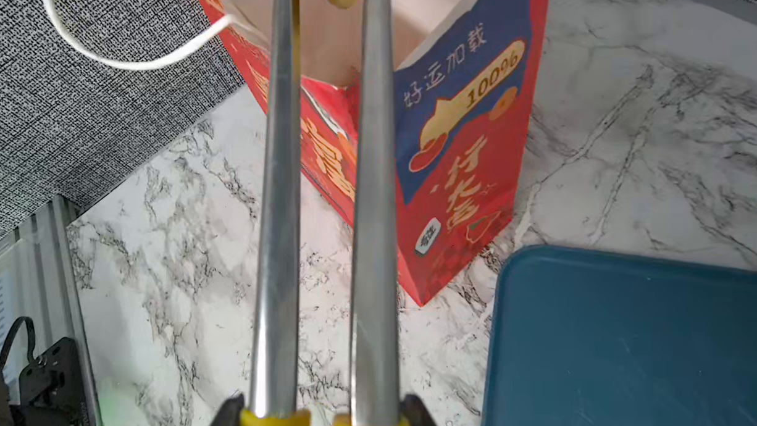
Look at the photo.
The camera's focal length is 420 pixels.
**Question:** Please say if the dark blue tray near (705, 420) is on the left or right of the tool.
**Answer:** Right.

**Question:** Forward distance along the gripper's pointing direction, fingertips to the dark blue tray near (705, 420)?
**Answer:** 4.5 inches.

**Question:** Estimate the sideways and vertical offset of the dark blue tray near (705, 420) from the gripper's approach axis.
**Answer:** Right: 9.6 inches and down: 6.1 inches.

